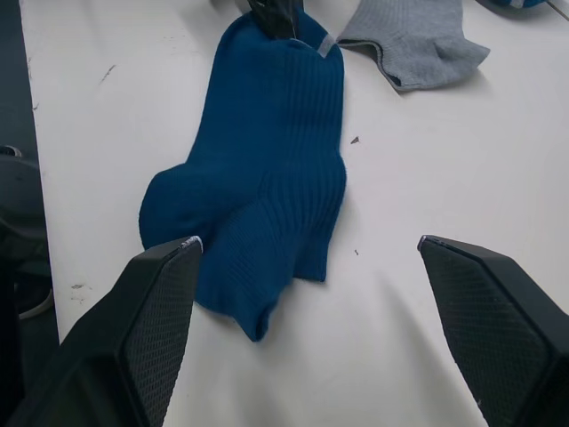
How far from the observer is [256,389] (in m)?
0.141

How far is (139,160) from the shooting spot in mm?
189

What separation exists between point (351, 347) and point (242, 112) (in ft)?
0.431

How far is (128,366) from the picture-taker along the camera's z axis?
2.25 inches

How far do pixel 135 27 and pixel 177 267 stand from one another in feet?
0.720

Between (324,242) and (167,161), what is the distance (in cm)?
9.7

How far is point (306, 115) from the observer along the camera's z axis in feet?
0.626

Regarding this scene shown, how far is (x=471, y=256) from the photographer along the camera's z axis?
0.078 meters

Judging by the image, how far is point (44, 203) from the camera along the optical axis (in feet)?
0.551

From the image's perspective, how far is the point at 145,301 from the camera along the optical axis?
6.5 cm

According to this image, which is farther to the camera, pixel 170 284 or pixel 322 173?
pixel 322 173

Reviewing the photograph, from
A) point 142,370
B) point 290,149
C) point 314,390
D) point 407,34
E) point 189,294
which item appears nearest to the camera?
point 142,370

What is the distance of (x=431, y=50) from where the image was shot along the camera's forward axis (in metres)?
0.226

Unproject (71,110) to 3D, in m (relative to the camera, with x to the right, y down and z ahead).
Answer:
(-0.123, -0.058, 0.198)

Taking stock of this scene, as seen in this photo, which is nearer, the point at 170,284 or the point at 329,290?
the point at 170,284

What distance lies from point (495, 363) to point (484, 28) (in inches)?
10.72

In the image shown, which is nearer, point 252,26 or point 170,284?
point 170,284

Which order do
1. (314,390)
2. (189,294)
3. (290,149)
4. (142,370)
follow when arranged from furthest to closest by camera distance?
(290,149) > (314,390) > (189,294) > (142,370)

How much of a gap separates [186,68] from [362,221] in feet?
0.486

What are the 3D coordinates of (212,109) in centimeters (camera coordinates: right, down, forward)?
(-4.1, -5.7, 19.4)

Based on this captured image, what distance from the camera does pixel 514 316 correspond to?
0.064 m

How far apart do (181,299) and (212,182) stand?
3.09 inches

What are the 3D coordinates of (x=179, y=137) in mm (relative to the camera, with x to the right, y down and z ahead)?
(-61, -42, 199)
